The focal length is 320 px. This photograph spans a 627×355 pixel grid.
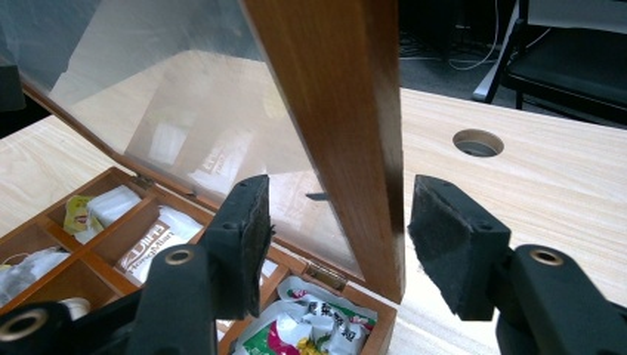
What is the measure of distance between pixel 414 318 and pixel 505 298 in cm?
16.5

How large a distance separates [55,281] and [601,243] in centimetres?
38.1

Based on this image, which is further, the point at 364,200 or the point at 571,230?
the point at 571,230

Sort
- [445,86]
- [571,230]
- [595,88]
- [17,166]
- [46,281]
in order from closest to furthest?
1. [46,281]
2. [571,230]
3. [17,166]
4. [595,88]
5. [445,86]

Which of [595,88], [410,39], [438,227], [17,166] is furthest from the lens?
[410,39]

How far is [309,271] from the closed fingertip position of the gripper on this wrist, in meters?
0.09

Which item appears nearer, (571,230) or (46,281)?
(46,281)

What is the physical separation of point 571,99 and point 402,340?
0.90 m

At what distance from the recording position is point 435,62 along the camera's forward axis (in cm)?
180.9

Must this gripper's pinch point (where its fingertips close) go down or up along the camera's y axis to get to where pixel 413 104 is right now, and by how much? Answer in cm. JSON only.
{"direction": "up", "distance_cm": 9.8}

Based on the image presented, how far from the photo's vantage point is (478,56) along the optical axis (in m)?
1.79

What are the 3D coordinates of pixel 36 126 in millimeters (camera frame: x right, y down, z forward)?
(-388, -71, 447)

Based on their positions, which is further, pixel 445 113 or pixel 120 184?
pixel 445 113

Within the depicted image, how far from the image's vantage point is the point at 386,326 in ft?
0.52

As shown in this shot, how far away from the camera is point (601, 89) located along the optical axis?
2.513 ft

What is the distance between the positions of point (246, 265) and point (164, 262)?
0.02 m

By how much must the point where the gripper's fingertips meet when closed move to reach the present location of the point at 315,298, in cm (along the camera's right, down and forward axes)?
(-0.7, 6.1, 6.6)

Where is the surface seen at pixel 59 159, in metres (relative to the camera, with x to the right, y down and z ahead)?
(-0.304, -0.022, 0.383)

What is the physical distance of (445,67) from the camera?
176.8 cm

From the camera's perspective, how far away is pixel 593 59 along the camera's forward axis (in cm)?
86.1

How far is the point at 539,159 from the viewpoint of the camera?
0.31 meters

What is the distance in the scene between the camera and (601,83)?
0.78 meters

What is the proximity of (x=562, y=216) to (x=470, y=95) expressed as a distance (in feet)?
4.75

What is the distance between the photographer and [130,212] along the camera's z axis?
9.23 inches

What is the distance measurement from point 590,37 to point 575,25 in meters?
0.26

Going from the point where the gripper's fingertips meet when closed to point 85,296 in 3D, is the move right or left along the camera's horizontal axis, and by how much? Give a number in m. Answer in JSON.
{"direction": "left", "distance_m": 0.165}

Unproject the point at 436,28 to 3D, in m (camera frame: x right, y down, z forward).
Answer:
(0.610, -0.729, 1.571)
